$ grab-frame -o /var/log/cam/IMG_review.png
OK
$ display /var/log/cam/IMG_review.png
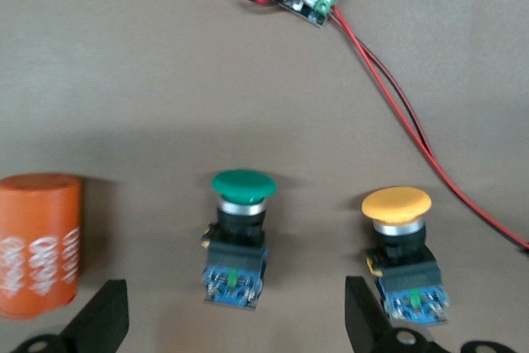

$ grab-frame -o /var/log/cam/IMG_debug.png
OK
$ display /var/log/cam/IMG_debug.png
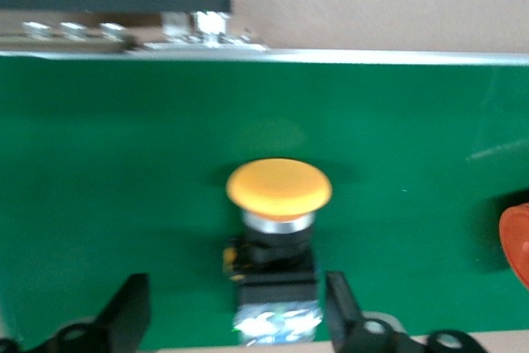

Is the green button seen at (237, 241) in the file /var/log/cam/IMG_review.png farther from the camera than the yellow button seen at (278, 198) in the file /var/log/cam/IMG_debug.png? Yes
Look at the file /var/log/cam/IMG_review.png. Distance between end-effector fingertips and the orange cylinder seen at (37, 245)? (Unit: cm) 13.5 centimetres
